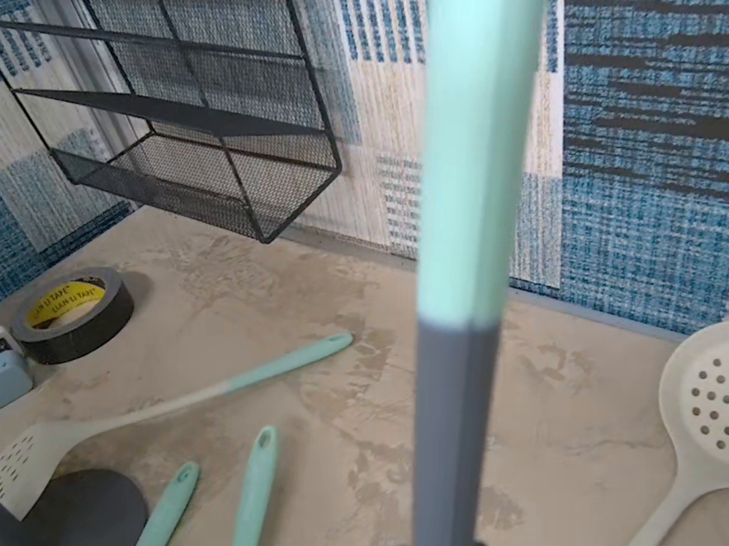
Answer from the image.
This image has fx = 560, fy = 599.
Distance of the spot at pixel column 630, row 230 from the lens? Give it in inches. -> About 17.4 in
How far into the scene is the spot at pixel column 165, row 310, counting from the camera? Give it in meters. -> About 0.621 m
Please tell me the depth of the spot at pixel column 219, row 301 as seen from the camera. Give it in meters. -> About 0.613 m
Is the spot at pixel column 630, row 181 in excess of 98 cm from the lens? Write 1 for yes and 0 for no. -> 0
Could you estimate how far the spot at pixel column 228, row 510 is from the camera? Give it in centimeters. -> About 41.8 cm
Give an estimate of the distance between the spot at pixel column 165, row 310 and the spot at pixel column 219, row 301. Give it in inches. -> About 2.3 in
